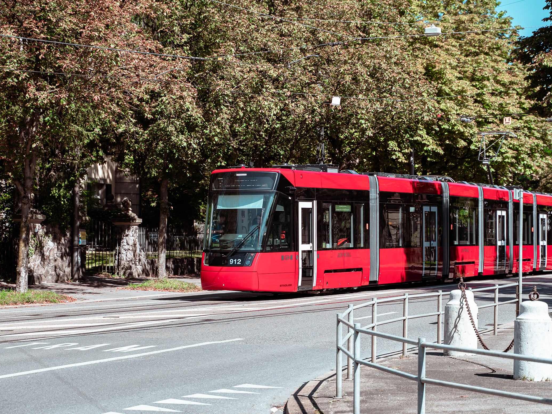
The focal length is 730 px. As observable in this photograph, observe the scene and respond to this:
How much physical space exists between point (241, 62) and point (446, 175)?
19.7 metres

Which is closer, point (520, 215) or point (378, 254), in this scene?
point (520, 215)

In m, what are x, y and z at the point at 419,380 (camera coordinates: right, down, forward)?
(1.05, 1.26, 5.38)

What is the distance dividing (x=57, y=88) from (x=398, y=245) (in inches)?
440

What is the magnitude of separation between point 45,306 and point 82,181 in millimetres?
11088

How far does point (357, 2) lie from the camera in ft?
110

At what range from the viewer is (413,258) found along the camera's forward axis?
2361 cm

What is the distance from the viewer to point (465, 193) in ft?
87.0

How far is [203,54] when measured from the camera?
26.3m

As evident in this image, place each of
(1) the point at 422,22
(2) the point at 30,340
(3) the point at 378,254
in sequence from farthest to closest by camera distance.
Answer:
(1) the point at 422,22 > (3) the point at 378,254 > (2) the point at 30,340

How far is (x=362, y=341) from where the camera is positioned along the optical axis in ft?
38.5

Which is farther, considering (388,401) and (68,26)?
(68,26)

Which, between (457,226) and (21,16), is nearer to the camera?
(21,16)

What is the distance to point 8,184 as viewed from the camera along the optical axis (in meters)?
25.8

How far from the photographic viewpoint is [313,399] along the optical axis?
7.35 metres

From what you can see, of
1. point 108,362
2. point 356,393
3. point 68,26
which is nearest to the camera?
point 356,393

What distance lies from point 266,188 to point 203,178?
9453 mm

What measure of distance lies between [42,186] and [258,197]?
10.5 meters

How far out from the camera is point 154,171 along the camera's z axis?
1013 inches

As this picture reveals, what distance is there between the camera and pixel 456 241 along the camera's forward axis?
25991mm

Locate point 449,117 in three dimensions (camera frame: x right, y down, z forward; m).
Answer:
(8.72, -4.53, 37.34)

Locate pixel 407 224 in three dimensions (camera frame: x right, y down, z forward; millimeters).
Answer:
(4150, 563, 23351)

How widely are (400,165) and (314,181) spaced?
18948 mm
